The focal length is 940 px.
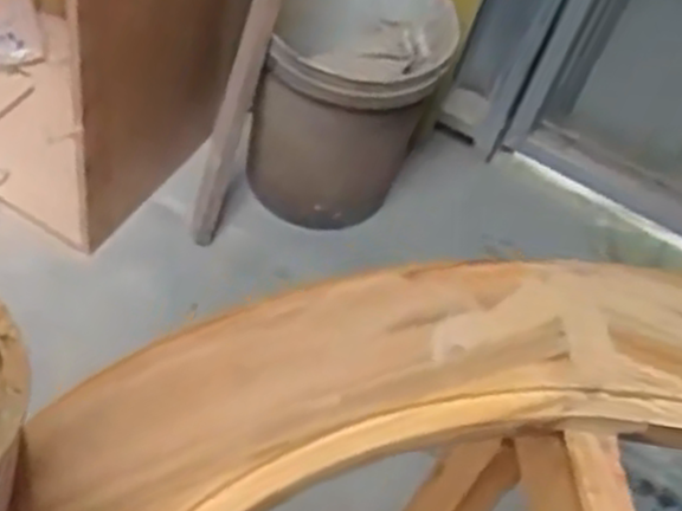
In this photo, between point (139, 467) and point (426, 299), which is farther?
point (426, 299)

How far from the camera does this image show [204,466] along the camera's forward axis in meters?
0.430

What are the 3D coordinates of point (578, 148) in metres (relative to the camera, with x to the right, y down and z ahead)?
(0.449, -0.205, 1.940)

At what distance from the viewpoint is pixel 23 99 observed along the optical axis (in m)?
1.904

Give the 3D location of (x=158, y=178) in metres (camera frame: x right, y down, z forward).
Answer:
(-0.325, -0.138, 1.655)

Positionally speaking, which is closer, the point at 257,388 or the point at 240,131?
the point at 257,388

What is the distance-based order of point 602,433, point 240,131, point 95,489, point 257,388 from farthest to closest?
1. point 240,131
2. point 602,433
3. point 257,388
4. point 95,489

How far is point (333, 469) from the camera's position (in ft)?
1.504

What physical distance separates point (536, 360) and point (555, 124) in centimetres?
149.1

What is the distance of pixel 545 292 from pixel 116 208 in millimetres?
1380

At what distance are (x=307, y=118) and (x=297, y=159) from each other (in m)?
0.098

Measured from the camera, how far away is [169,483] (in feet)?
1.381

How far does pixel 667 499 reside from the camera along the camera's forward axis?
1.558 metres

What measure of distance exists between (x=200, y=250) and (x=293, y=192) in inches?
7.93

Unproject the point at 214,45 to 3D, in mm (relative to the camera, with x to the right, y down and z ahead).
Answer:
(-218, -359, 1619)

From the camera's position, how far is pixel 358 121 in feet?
5.168

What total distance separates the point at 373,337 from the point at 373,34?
1335 mm

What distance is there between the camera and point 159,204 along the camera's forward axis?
69.24 inches

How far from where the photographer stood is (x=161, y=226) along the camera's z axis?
1.770 metres

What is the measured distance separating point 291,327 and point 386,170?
47.15 inches

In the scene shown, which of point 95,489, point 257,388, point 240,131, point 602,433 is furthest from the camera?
point 240,131

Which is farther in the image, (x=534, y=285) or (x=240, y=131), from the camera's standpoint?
(x=240, y=131)

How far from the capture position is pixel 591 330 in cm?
52.4
